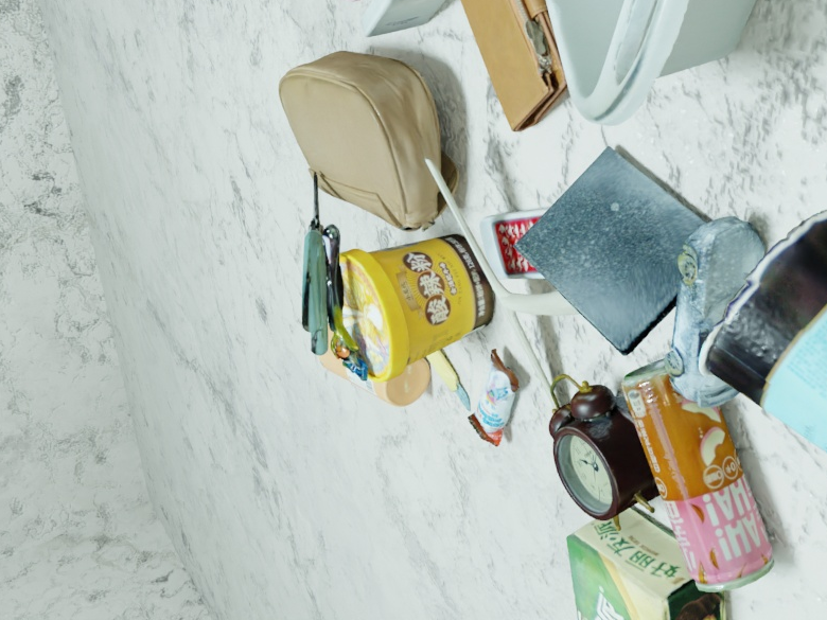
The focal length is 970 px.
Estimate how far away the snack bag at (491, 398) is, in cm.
89.0
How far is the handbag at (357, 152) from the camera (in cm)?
87.7
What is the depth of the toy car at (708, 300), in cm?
58.6
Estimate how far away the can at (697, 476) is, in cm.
64.3
